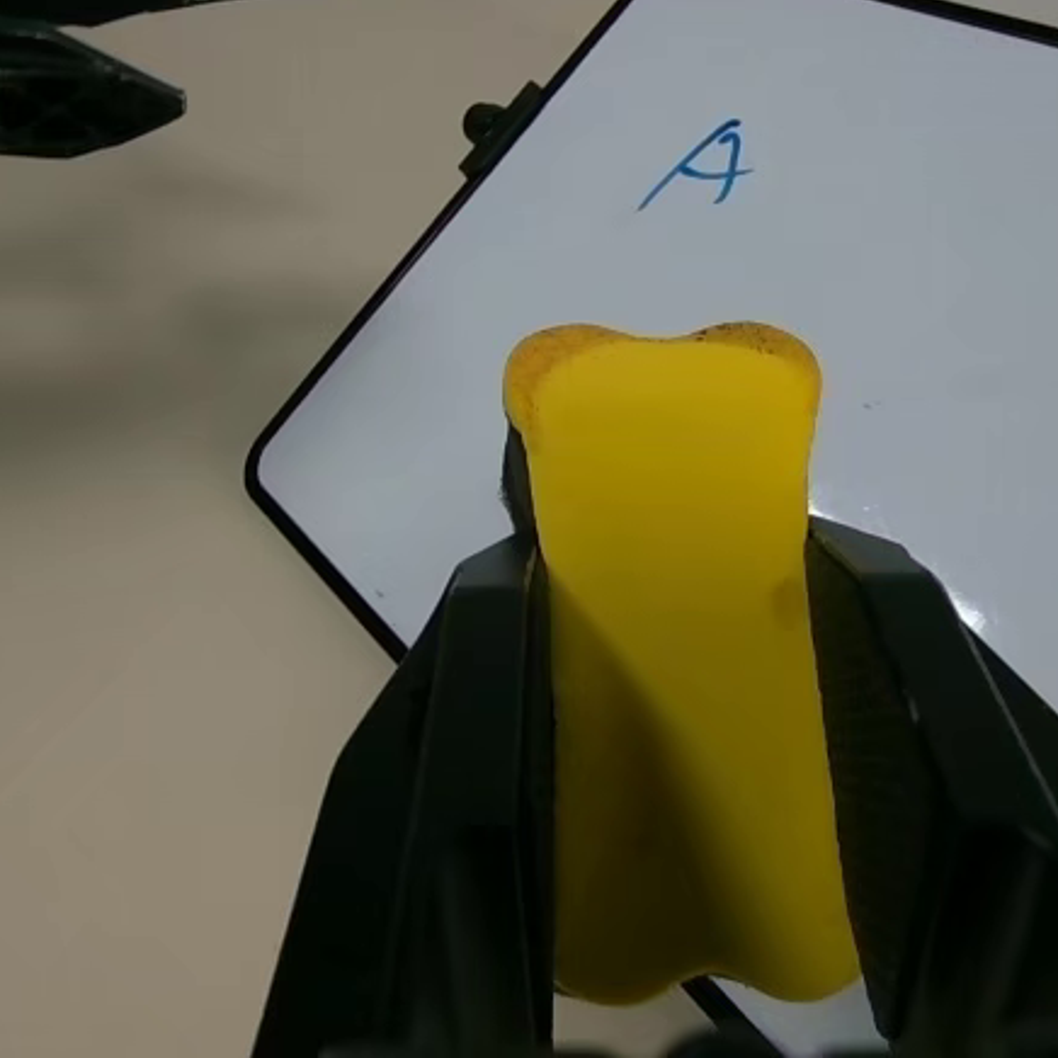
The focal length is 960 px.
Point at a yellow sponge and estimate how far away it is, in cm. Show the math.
Pixel: (668, 445)
Edges: (659, 339), (700, 974)
Size in pixels = sqrt((700 - 659)^2 + (974 - 339)^2) = 636 px
Physical size ≈ 6.1 cm
Distance from the camera = focal length * physical size / size in pixels = 960 * 6.1 / 636 = 9.2 cm
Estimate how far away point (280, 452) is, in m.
0.248
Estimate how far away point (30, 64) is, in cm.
20.1
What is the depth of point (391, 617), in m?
0.213
